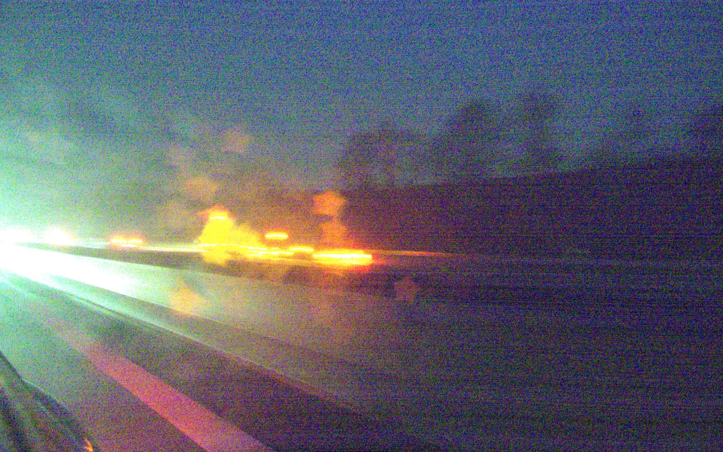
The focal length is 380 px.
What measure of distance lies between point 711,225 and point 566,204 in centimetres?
877

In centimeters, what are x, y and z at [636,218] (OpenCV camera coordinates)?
(1916, -42, 2565)

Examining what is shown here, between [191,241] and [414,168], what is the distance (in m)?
38.8

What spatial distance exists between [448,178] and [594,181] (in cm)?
1479

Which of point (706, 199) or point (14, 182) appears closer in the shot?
point (14, 182)

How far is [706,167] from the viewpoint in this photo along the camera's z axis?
24.2m

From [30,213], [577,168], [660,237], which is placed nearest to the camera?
[30,213]

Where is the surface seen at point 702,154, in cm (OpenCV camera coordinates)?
(2242, -442, 2431)

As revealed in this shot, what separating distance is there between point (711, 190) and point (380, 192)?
2848 cm

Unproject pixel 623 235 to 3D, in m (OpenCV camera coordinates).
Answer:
(17.93, 0.72, 25.15)

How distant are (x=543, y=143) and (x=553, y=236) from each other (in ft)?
27.6

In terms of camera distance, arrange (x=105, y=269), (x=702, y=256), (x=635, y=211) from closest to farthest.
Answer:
(x=105, y=269) → (x=702, y=256) → (x=635, y=211)

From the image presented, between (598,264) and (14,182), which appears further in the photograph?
(598,264)

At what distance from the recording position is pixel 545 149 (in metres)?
30.4

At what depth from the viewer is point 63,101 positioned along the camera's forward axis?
1.10m

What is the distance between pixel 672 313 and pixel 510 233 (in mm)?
28679

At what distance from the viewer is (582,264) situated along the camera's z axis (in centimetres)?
2179

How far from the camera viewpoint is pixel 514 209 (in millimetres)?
31634

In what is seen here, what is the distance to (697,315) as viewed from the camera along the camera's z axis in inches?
131

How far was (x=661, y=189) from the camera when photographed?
2776cm

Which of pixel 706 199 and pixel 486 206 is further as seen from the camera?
pixel 486 206

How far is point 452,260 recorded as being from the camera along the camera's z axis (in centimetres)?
3003

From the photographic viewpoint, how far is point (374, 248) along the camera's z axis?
86.3 ft
